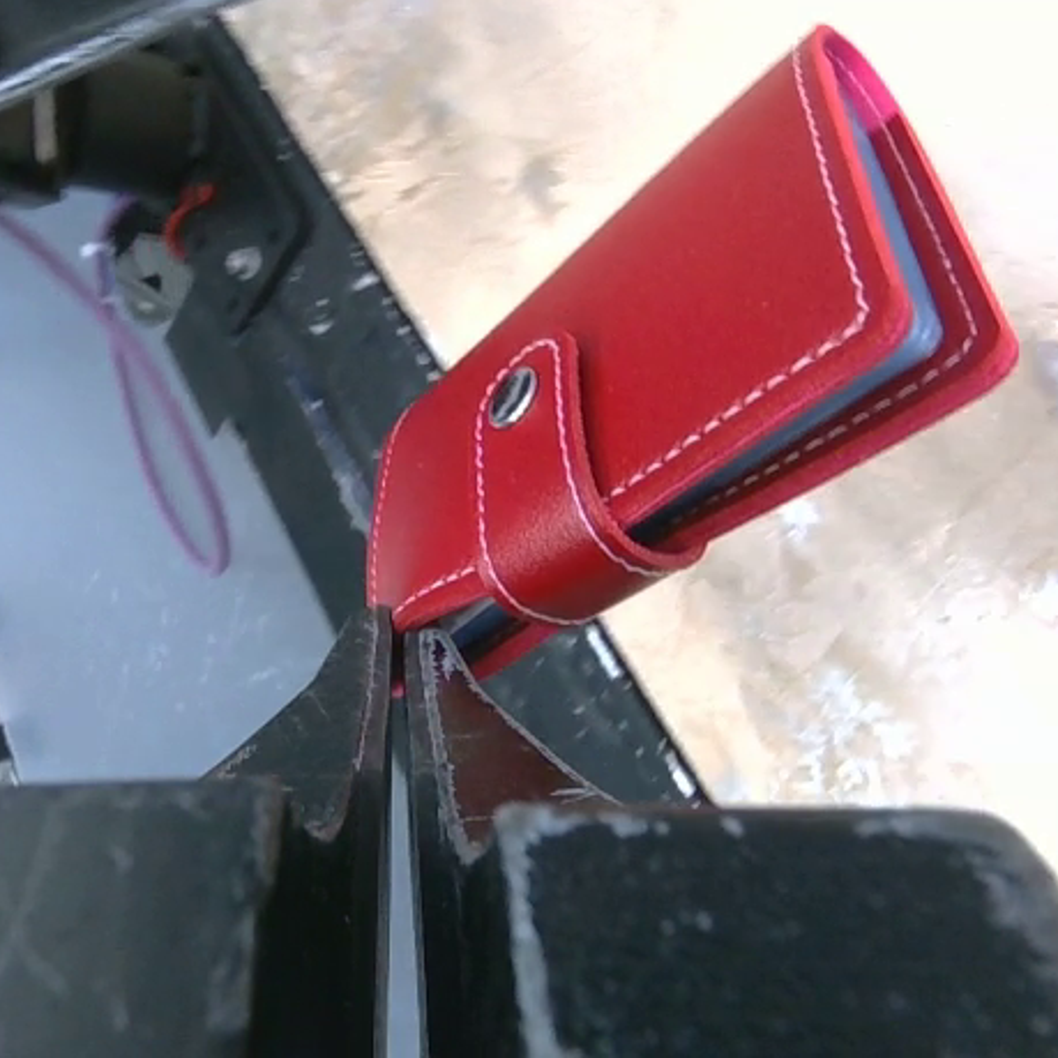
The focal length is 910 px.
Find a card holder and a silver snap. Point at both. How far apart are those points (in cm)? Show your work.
Card holder: pixel (784, 310), depth: about 9.6 cm
Silver snap: pixel (512, 402), depth: about 13.1 cm
Gap across the image: about 2.5 cm
Depth gap = 13.1 - 9.6 = 3.5 cm
Total distance = sqrt(gap across the image^2 + depth gap^2) = sqrt(2.5^2 + 3.5^2) = 4.3 cm
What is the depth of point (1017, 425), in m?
0.202
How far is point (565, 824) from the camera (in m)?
0.033
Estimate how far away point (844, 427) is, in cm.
9.6
